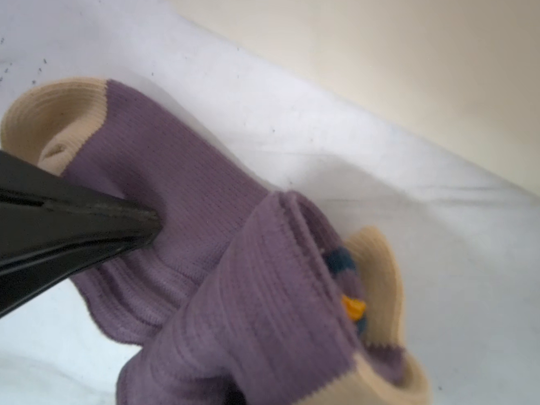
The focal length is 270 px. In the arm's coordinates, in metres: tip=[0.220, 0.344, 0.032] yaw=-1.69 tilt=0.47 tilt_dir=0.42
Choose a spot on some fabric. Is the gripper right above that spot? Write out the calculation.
Fabric: at (85, 127)
Going straight down, the gripper lands at: (269, 346)
Error right in the picture ≈ -0.078 m
Error up in the picture ≈ 0.086 m
Picture right, in the arm's axes = (cos(yaw), sin(yaw)) = (cos(-1.69), sin(-1.69)) = (-0.119, -0.993)
Picture up, in the arm's axes = (-sin(yaw), cos(yaw)) = (0.993, -0.119)
Move = error right · picture right + error up · picture up = -0.078 · (-0.119, -0.993) + 0.086 · (0.993, -0.119) = (0.095, 0.067) m
Target = tip + move = (0.220, 0.344) + (0.095, 0.067) = (0.315, 0.411) m
Distance to move = √(0.095² + 0.067²) = 0.116 m
Lined up (within 0.02 m)? 0.116 ≥ 0.02, so no
